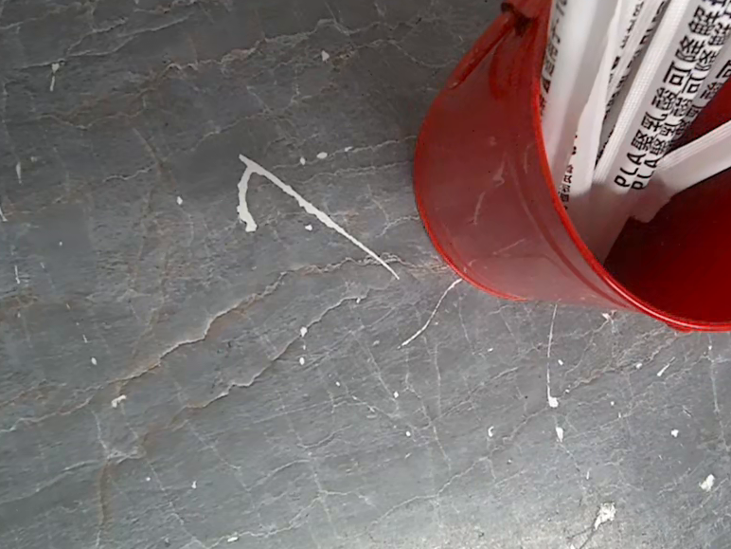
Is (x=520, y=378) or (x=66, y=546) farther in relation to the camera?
(x=520, y=378)

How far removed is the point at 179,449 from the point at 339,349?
0.062m

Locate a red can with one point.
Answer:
(494, 198)

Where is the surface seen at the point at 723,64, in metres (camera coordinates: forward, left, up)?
(0.120, -0.074, 0.040)

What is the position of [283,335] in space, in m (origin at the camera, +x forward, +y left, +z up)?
(0.236, 0.027, -0.020)

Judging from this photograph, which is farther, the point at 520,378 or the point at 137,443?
the point at 520,378

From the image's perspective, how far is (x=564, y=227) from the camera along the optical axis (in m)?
0.138

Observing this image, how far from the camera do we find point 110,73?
22.6cm

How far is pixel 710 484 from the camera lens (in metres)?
0.265

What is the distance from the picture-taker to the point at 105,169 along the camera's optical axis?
0.743 ft

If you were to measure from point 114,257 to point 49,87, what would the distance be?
0.055 m

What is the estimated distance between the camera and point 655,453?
0.261 metres

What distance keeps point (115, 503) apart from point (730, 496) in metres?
0.247

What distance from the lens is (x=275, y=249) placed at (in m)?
0.235

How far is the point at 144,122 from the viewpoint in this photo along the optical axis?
22.8cm

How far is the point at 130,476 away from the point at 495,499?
13.2cm

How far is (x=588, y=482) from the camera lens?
0.839ft
